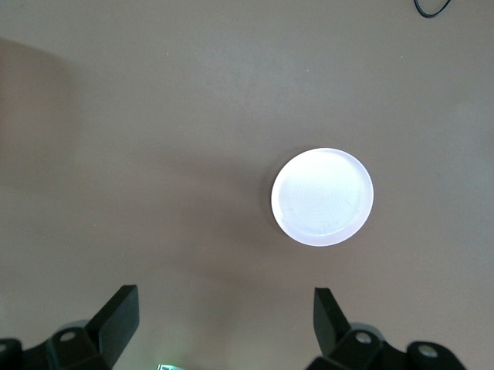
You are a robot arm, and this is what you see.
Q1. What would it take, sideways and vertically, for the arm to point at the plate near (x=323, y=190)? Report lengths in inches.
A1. Right: 6.0 inches, up: 0.2 inches.

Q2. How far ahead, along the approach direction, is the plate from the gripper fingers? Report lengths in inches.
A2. Approximately 15.5 inches.

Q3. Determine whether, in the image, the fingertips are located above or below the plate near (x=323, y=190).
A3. Below.

